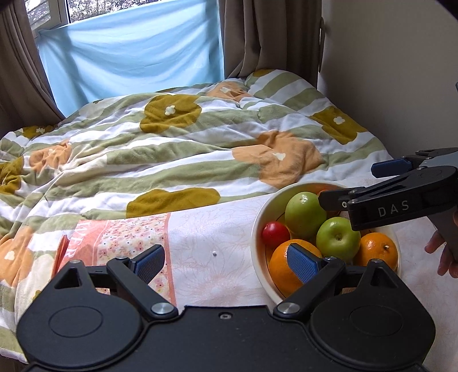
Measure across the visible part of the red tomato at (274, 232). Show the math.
Physical size ≈ 3.2 cm
Edge pixels: (262, 240), (285, 226)
Size in pixels = √((285 − 262)² + (240 − 226)²) = 27 px
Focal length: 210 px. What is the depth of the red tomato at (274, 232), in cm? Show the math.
Depth = focal length × physical size / size in pixels = 210 × 3.2 / 27 = 24.9 cm
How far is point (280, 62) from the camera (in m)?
0.991
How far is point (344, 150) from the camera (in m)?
0.657
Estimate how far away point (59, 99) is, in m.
1.002
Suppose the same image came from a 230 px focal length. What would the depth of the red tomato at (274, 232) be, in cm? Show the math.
Depth = focal length × physical size / size in pixels = 230 × 3.2 / 27 = 27.3 cm
